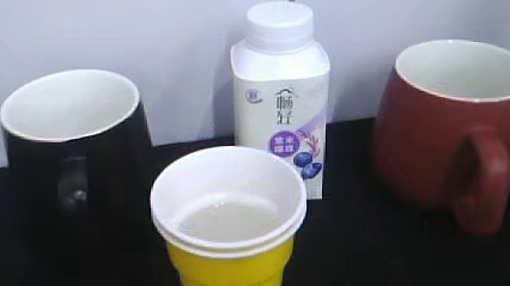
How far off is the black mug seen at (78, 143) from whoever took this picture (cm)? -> roughly 31.4 centimetres
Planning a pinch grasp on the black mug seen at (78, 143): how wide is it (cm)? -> roughly 8.0 centimetres
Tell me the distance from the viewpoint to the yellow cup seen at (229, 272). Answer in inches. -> roughly 10.0 inches
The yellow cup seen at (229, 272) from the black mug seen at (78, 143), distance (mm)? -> roughly 114 millimetres
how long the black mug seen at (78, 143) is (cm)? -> roughly 12.0 centimetres
